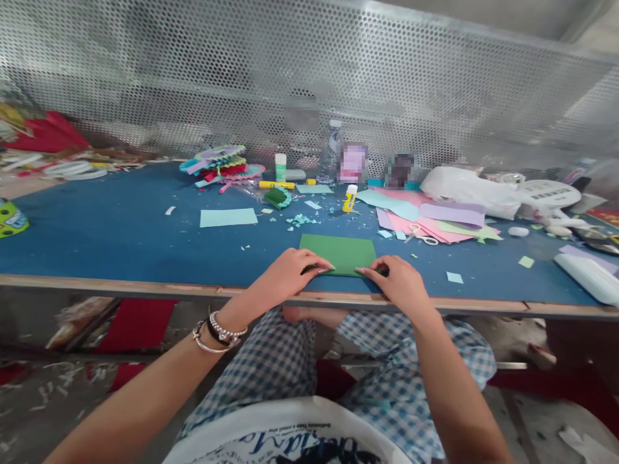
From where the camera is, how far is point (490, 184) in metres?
0.525

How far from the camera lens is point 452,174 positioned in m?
0.552

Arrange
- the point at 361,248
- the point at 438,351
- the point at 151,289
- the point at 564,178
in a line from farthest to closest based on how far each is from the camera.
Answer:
1. the point at 564,178
2. the point at 361,248
3. the point at 151,289
4. the point at 438,351

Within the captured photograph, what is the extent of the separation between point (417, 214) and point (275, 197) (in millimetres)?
392

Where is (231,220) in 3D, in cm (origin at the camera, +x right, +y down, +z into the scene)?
(-16.3, -3.2, 44.9)

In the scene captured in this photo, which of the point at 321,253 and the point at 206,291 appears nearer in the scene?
the point at 206,291

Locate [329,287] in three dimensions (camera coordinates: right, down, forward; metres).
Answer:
(0.033, 0.116, 0.315)

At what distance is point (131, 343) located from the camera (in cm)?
95.9

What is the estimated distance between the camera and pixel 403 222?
0.500m

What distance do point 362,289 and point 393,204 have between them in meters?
0.390

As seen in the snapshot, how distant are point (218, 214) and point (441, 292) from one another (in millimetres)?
482

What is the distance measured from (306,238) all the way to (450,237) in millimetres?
347

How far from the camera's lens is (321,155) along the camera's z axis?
661 mm

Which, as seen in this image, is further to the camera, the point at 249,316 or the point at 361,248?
the point at 361,248

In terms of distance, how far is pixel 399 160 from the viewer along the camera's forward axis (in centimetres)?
72.8

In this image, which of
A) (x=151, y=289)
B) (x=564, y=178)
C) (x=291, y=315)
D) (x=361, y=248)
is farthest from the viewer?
(x=564, y=178)

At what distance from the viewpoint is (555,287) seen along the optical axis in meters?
0.344

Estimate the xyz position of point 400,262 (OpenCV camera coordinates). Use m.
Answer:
(0.149, 0.066, 0.313)

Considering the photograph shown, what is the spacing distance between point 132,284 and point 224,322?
6.23 inches

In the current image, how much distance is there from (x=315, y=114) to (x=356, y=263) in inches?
22.90

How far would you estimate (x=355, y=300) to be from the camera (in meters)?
0.304

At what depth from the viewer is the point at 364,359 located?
0.883 metres

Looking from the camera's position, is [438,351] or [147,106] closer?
[438,351]
